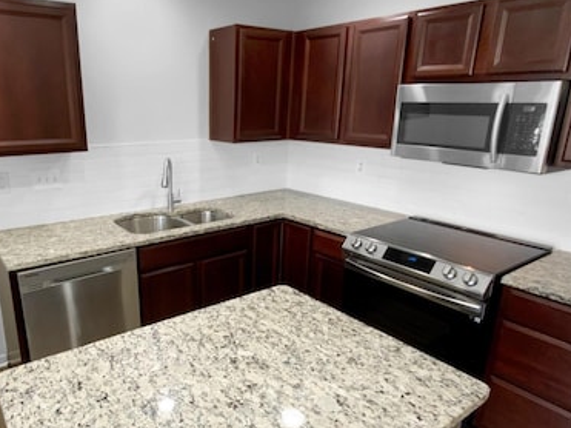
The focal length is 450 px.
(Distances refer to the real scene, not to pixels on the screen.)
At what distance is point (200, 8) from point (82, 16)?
0.89 m

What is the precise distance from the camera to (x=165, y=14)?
3.14m

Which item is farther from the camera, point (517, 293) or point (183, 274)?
point (183, 274)

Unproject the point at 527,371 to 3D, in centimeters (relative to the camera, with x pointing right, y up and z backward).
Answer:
(111, -75, -229)

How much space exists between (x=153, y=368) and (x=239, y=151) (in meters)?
2.66

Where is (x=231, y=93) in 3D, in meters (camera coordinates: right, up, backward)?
(-0.40, 0.84, -3.28)

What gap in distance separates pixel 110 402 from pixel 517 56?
7.89ft

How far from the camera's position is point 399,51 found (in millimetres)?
2936

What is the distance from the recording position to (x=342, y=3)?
366 cm

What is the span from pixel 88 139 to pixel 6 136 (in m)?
0.64

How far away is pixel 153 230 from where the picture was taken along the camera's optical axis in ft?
10.5

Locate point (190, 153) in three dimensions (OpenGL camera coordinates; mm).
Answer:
(-738, 454, -3435)

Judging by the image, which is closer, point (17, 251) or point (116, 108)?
point (17, 251)

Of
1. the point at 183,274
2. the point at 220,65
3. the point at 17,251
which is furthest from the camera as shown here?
the point at 220,65

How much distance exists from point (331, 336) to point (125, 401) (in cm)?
73

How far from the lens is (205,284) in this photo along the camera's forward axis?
2.98 metres

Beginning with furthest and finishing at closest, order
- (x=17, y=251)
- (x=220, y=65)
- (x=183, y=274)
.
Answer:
1. (x=220, y=65)
2. (x=183, y=274)
3. (x=17, y=251)

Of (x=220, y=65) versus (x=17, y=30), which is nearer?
(x=17, y=30)

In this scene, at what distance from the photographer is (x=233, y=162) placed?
3.73 meters

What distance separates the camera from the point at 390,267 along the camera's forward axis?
2611 millimetres

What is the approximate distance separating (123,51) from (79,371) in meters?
2.36

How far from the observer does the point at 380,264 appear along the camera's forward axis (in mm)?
2651

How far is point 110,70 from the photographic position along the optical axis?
2.92 meters
